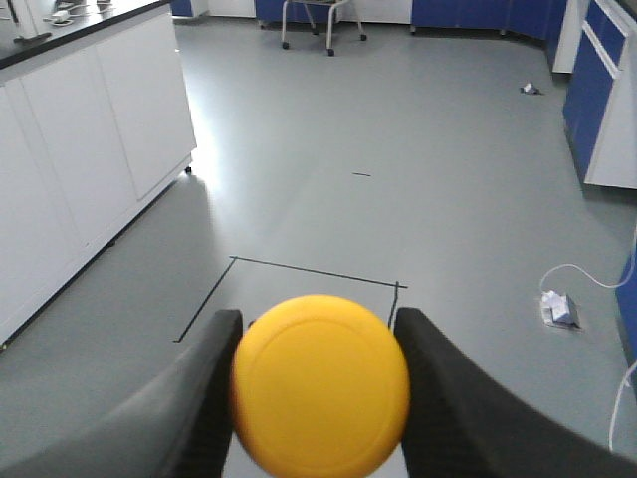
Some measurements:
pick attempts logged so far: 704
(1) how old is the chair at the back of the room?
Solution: can't tell from the photo
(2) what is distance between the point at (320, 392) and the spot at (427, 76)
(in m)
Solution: 3.55 metres
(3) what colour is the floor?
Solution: grey
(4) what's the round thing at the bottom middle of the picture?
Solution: it looks like an orange ball held in the gripper.
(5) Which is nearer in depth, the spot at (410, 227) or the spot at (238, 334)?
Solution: the spot at (238, 334)
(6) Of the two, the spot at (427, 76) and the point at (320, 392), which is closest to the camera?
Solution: the point at (320, 392)
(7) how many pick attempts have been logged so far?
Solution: 704 pick attempts have been logged so far.
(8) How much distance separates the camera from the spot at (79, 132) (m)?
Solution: 1.65 metres
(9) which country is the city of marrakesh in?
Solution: morocco
